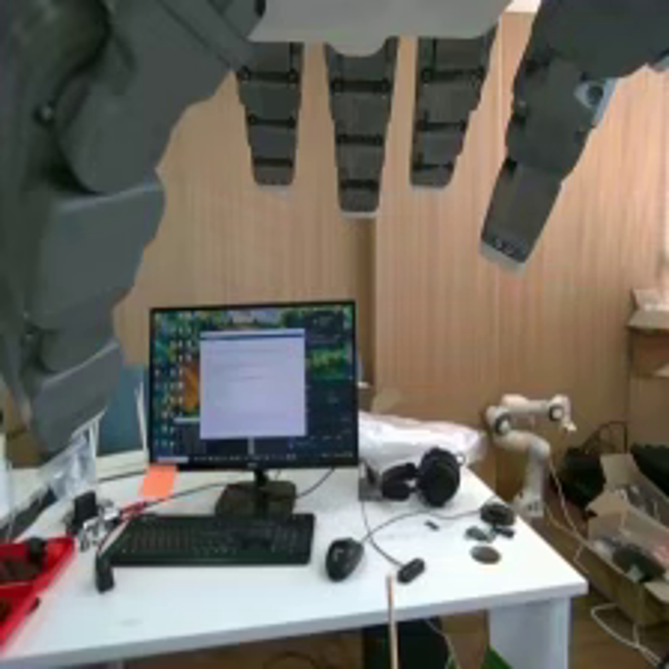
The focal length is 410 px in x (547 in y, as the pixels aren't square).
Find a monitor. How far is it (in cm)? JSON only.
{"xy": [267, 386], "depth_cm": 106.5}
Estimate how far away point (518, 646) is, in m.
0.780
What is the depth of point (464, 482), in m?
1.166
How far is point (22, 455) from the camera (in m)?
2.356
